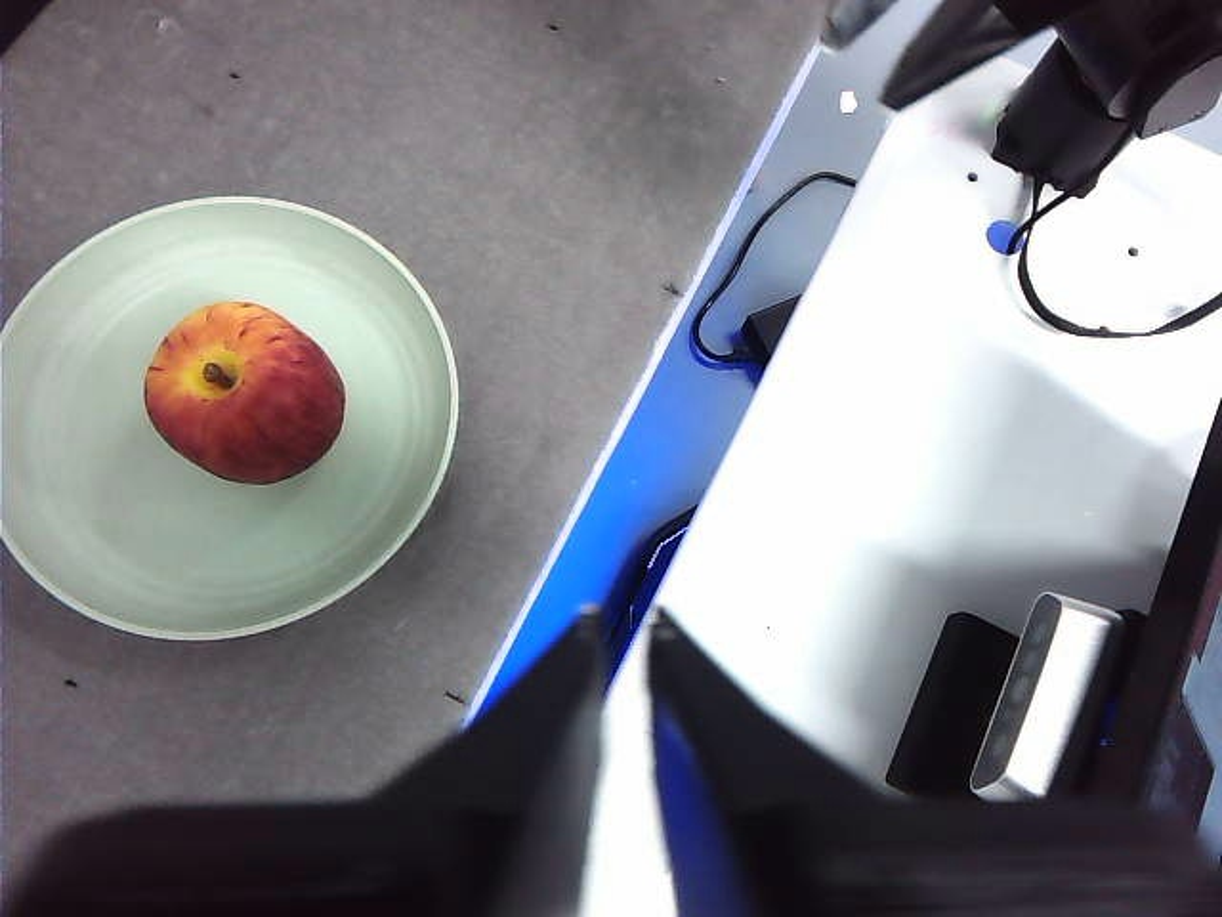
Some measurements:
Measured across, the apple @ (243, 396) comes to 7.5 cm.
